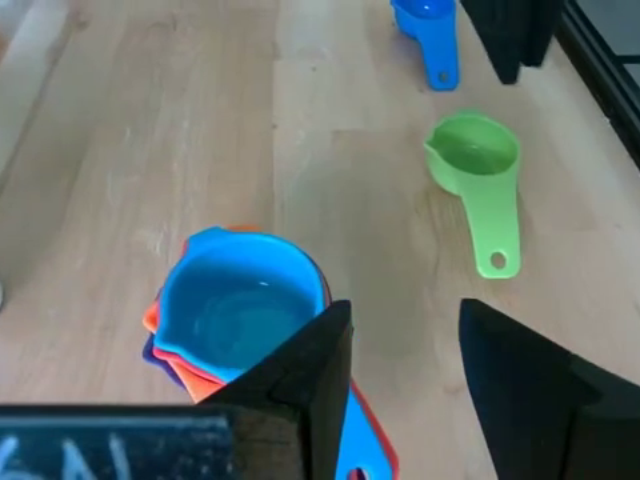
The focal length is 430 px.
> pointing line of jaws within 0.04 m of the green cup seen at (471, 146)
no
> In gripper-forward terms, how far away is the green cup seen at (471, 146) from the tips in meters? Number only.
0.250
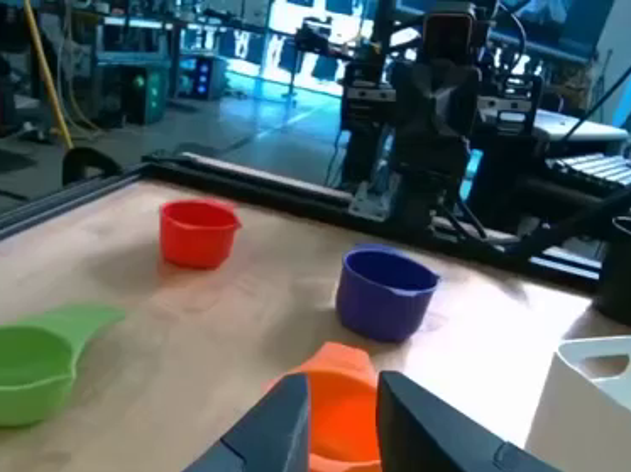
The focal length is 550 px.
> In gripper-forward terms, how far away is the dark blue cup seen at (395, 312) from the tips in meters? Number only.
0.323
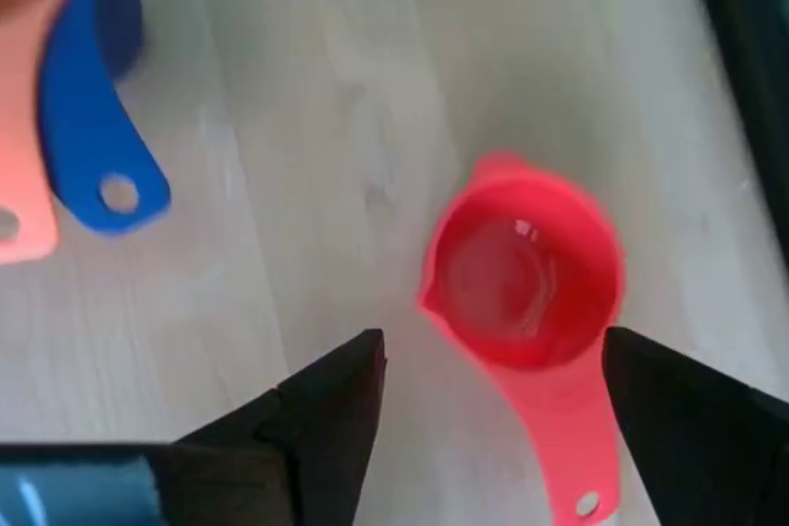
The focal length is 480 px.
> In gripper-forward terms, how far away is the red cup seen at (520, 298) from the tips in meters? Number only.
0.094
